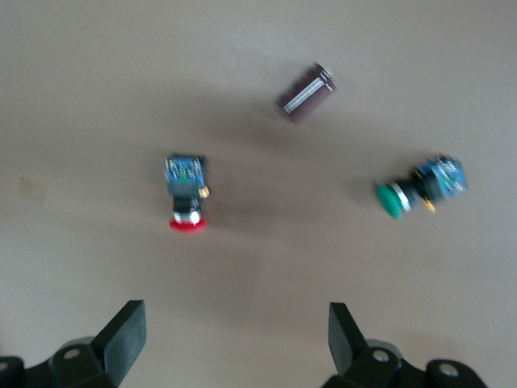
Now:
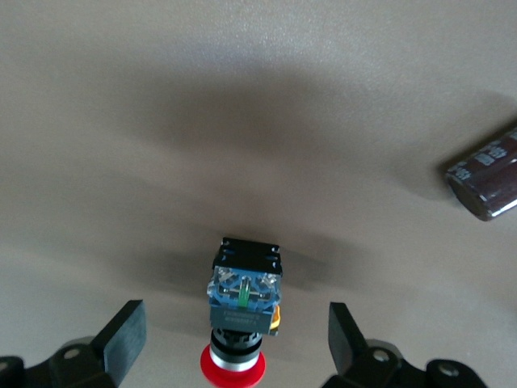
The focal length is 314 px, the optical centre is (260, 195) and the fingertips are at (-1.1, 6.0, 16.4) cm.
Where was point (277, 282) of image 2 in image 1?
[200, 167]
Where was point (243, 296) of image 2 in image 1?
[183, 176]
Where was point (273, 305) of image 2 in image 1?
[200, 180]
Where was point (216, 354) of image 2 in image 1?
[176, 214]
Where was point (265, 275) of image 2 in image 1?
[192, 162]
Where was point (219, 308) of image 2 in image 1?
[172, 184]
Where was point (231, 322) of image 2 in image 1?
[179, 191]
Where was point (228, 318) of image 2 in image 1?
[177, 189]
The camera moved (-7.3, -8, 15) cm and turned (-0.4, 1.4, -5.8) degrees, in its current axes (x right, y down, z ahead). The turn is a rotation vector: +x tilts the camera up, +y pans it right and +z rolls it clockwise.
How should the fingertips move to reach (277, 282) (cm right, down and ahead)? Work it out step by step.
In image 1: (200, 167)
Lens distortion: small
Corrected for the turn = (200, 167) rotated by (0.4, -1.4, 5.8) degrees = (195, 158)
Shift in y = 158 - 282 = -124 px
Pixels from centre = 158 - 195 = -37 px
Depth = (focal length * move down - pixels from centre * move ahead) / shift = (314 * (-8) - (-37) * 15) / (-124) = (-2512 - (-555)) / (-124) = -1957 / (-124) = 15.8 cm
Right of the camera = (x - centre x) * depth / focal length = (277 - 260) * 15.8 / 314 = 0.9 cm
Down from the camera = (y - centre y) * depth / focal length = (282 - 195) * 15.8 / 314 = 4.4 cm
From the fingertips = (right, down, depth) - fingertips = (0.9, 4.4, 15.8) - (-1.1, 6.0, 16.4) = (2.0, -1.6, -0.6) cm
Between the fingers? maybe
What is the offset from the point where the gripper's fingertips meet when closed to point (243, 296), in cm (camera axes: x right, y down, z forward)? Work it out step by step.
In image 1: (183, 176)
Lens distortion: small
Corrected for the turn = (183, 176) rotated by (0.4, -1.4, 5.8) degrees = (177, 166)
Shift in y = 166 - 296 = -130 px
Pixels from centre = 166 - 195 = -29 px
Depth = (focal length * move down - pixels from centre * move ahead) / shift = (314 * (-8) - (-29) * 15) / (-130) = (-2512 - (-435)) / (-130) = -2077 / (-130) = 16.0 cm
Right of the camera = (x - centre x) * depth / focal length = (243 - 260) * 16.0 / 314 = -0.9 cm
Down from the camera = (y - centre y) * depth / focal length = (296 - 195) * 16.0 / 314 = 5.1 cm
From the fingertips = (right, down, depth) - fingertips = (-0.9, 5.1, 16.0) - (-1.1, 6.0, 16.4) = (0.2, -0.9, -0.4) cm
Between the fingers? yes
